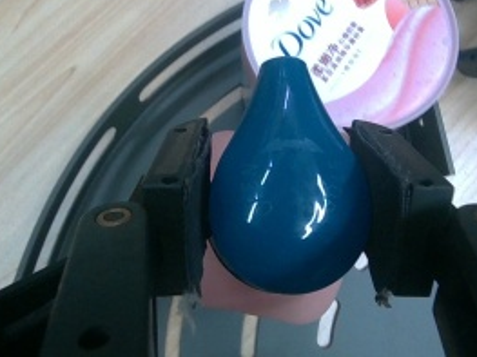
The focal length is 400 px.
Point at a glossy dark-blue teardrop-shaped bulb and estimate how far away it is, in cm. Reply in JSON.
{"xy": [289, 218], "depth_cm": 8.6}
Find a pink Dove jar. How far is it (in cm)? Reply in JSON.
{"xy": [349, 9], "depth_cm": 17.5}
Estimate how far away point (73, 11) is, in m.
0.249
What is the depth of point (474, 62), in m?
0.221
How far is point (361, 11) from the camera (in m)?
0.175
